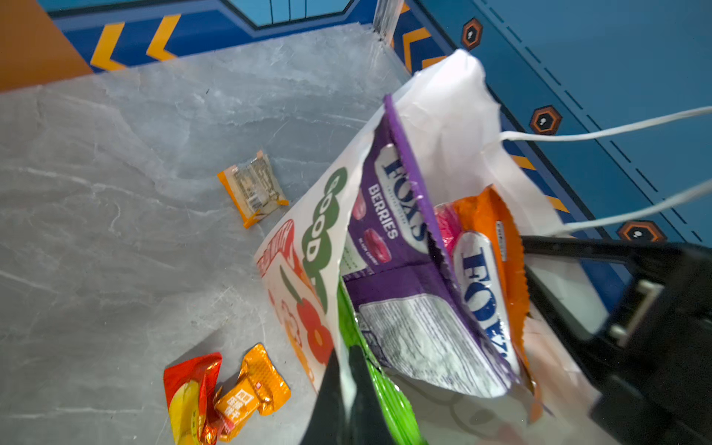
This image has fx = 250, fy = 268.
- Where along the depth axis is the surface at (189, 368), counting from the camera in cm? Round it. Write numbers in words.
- twenty-eight centimetres
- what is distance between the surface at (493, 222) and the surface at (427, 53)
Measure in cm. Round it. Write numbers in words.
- fifty-four centimetres
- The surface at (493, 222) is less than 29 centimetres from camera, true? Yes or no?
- yes
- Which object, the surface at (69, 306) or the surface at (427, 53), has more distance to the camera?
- the surface at (427, 53)
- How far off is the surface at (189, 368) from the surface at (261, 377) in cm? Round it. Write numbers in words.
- eight centimetres
